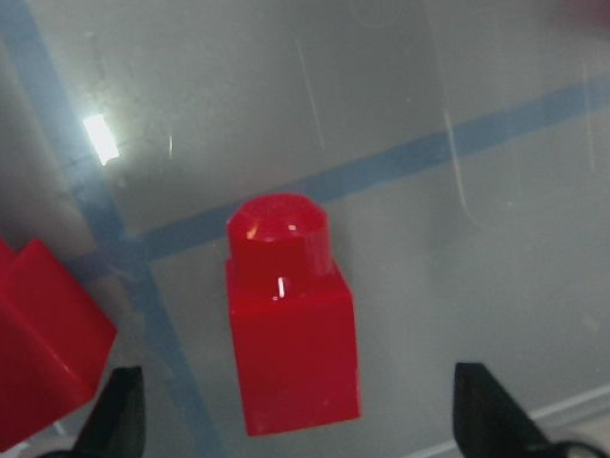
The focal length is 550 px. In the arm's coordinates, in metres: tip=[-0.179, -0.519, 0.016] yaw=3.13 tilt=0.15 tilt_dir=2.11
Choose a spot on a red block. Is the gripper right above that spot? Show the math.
Red block: at (290, 299)
Where the gripper would land: (295, 381)
Gap right in the picture ≈ -0.003 m
Gap up in the picture ≈ 0.035 m
Picture right, in the arm's axes = (cos(yaw), sin(yaw)) = (cos(3.13), sin(3.13)) = (-1.000, 0.012)
Picture up, in the arm's axes = (-sin(yaw), cos(yaw)) = (-0.012, -1.000)
Move = gap right · picture right + gap up · picture up = -0.003 · (-1.000, 0.012) + 0.035 · (-0.012, -1.000) = (0.003, -0.035) m
New position = tip + move = (-0.179, -0.519) + (0.003, -0.035) = (-0.176, -0.554) m
Length of the move = √(0.003² + (-0.035)²) = 0.035 m
Lined up (within 0.02 m)? 0.035 ≥ 0.02, so no
